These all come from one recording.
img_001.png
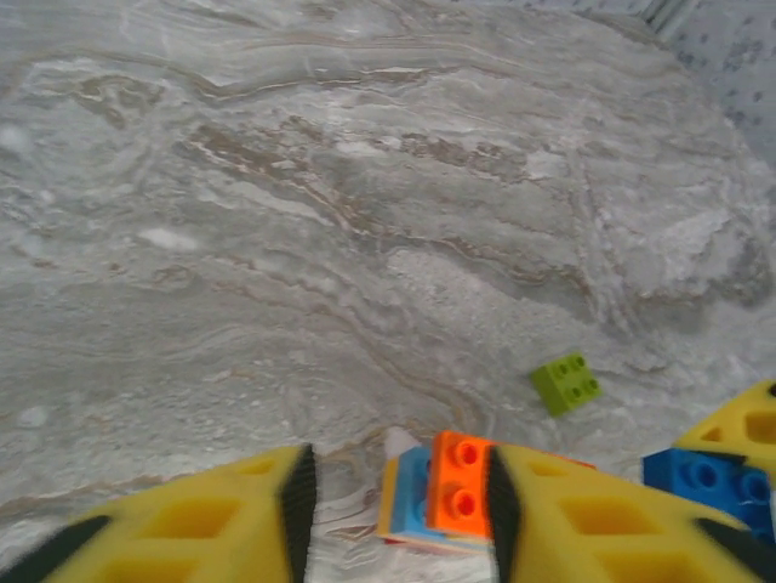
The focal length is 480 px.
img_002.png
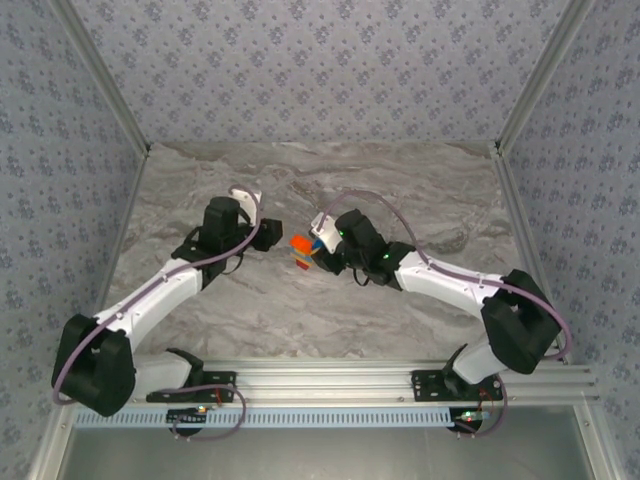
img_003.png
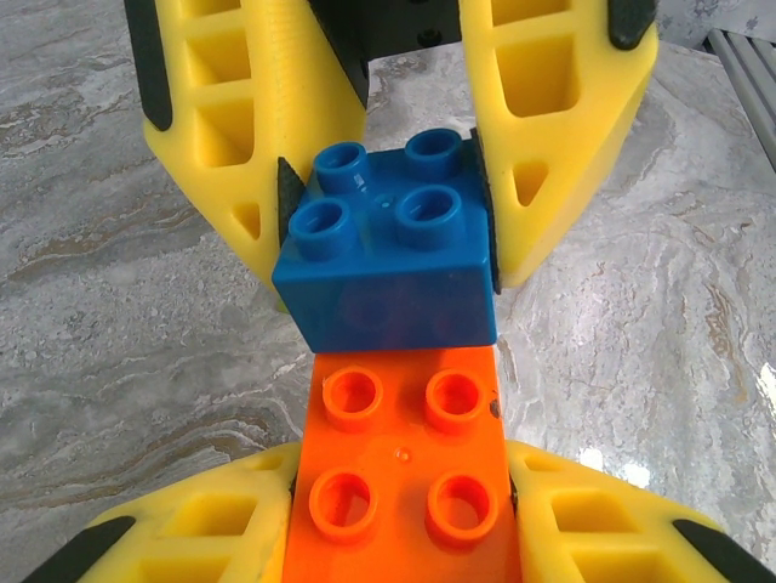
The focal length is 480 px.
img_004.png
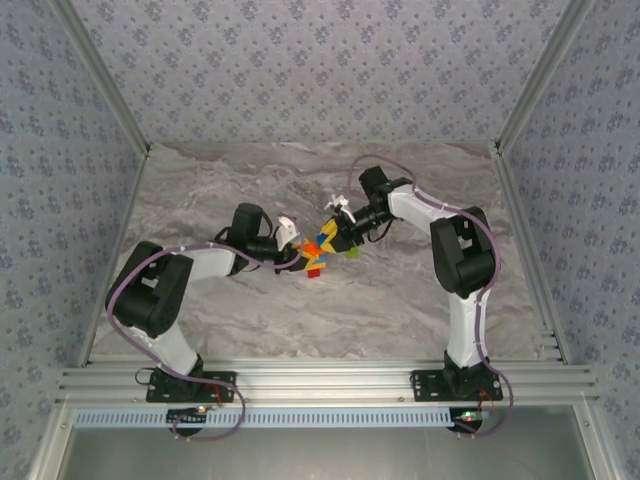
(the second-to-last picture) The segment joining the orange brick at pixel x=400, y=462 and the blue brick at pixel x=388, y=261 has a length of 30 millimetres.
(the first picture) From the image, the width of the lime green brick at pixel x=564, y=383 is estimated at 36 millimetres.
